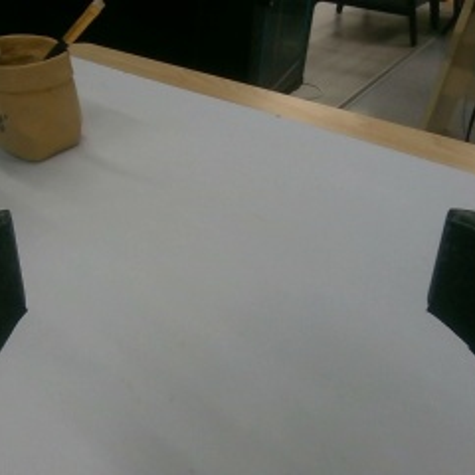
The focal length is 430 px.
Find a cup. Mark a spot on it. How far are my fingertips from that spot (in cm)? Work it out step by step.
Where the fingertips would meet: pixel (229, 262), depth ≈ 11.2 cm
Cup: pixel (28, 94), depth ≈ 31.0 cm
Forward = object depth - fingertip depth = 31.0 - 11.2 = 19.8 cm
Right of the fingertips ≈ -12.9 cm
Down from the fingertips ≈ -11.0 cm
Distance = √(forward² + right² + down²) = √(19.8² + (-12.9)² + (-11.0)²) = 26.1 cm
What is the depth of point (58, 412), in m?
0.185
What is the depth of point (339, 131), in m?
0.433
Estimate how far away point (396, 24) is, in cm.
334.9
